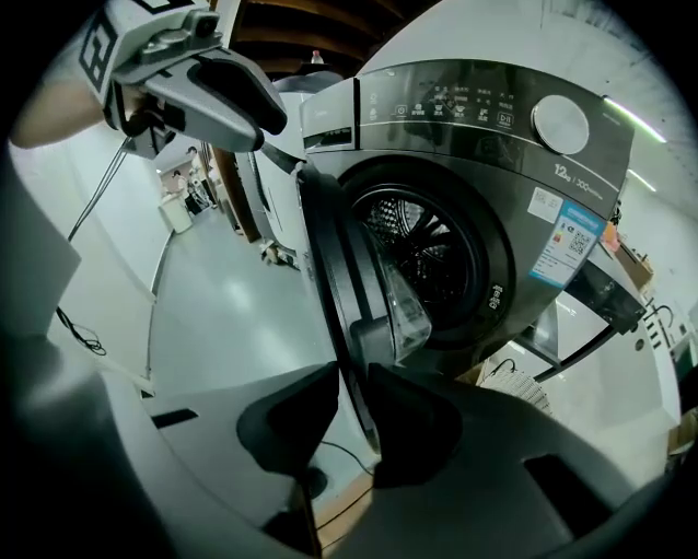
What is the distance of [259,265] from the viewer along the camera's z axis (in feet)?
4.55

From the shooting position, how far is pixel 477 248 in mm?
210

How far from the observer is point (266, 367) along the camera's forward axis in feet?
2.68

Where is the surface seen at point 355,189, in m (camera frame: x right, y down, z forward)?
(0.012, -0.187, 0.321)

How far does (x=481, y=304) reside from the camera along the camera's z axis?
25.2cm

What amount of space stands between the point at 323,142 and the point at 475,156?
0.30 meters

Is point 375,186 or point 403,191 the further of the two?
point 375,186

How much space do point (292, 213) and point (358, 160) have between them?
22.93 inches

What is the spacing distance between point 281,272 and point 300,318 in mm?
468

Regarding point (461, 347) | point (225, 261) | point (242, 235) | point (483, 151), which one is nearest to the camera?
point (483, 151)

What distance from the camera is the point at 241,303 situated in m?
1.14

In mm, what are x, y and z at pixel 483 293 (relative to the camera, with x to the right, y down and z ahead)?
(231, 24, 240)

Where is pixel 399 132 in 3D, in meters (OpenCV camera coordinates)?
(0.073, -0.212, 0.189)

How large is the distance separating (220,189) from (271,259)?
1193mm

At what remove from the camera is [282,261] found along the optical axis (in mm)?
1296

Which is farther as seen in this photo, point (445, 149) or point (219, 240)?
point (219, 240)

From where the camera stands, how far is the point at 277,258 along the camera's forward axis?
4.075ft

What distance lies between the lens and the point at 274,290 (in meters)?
1.17

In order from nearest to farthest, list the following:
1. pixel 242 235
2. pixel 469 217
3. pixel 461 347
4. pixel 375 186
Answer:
pixel 469 217, pixel 375 186, pixel 461 347, pixel 242 235

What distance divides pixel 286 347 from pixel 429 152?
3.327 ft

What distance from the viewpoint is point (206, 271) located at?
1521mm

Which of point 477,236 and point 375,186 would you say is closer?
point 477,236

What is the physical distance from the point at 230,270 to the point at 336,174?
1600 mm
